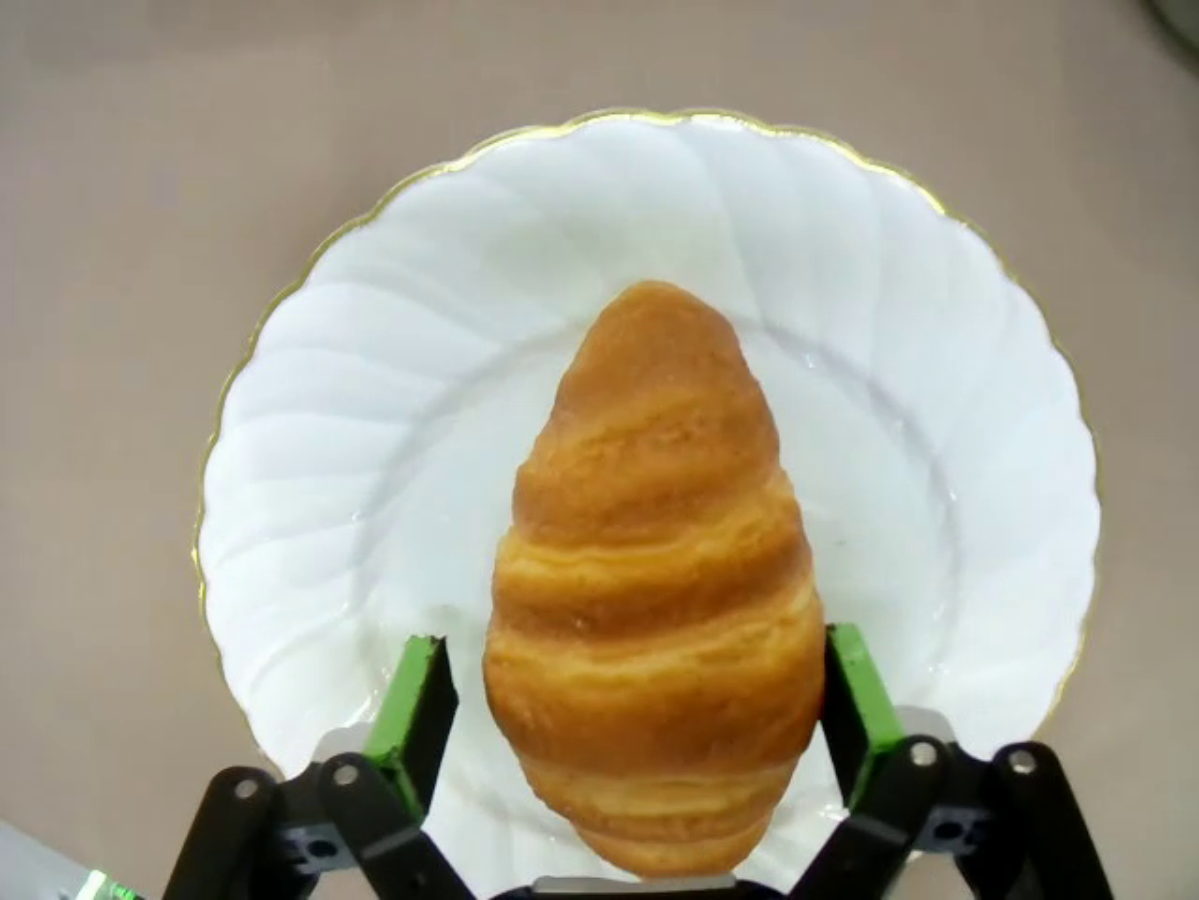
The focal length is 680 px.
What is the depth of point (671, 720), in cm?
10.8
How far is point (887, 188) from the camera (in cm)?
11.6
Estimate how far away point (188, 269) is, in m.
0.137
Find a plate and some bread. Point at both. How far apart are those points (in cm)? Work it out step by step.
Plate: at (388, 398), depth ≈ 13.3 cm
Bread: at (656, 655), depth ≈ 11.1 cm
Offset in the image plane ≈ 6.9 cm
Depth offset = 13.3 − 11.1 = 2.2 cm
Total distance = √(offset in the image plane² + depth offset²) = √(6.9² + 2.2²) = 7.2 cm
